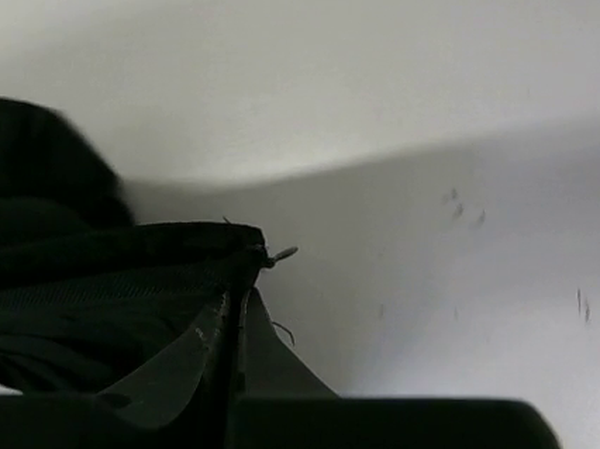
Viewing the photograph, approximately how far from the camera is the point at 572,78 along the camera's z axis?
329 mm

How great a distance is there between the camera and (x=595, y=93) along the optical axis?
1.071 feet

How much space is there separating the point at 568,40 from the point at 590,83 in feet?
0.093

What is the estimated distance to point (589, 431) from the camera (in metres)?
0.347

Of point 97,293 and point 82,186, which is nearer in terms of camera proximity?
point 97,293

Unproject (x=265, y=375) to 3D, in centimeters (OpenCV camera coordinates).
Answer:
(-0.6, 2.4, 8.6)

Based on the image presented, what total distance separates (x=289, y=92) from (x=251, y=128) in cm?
3.7

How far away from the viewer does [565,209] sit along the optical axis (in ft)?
1.109

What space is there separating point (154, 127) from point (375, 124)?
0.553ft

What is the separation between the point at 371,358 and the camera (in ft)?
1.261

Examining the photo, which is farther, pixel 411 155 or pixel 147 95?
pixel 147 95

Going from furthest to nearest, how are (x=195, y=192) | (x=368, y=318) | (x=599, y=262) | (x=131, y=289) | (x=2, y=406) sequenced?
1. (x=195, y=192)
2. (x=368, y=318)
3. (x=599, y=262)
4. (x=131, y=289)
5. (x=2, y=406)

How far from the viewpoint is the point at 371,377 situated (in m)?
0.386

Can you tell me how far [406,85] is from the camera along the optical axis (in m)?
0.358

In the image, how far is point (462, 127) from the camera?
35.0 centimetres

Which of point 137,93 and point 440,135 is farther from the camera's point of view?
point 137,93

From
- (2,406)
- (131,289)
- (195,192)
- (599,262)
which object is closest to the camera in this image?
(2,406)

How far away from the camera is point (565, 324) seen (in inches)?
13.57

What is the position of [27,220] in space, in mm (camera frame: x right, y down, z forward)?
(-213, -3, 415)

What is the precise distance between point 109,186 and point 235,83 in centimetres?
13.2

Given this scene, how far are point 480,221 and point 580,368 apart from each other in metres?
0.106

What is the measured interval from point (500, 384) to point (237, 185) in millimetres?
221

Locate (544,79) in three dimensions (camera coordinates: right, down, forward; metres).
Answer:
(0.143, -0.085, 0.334)
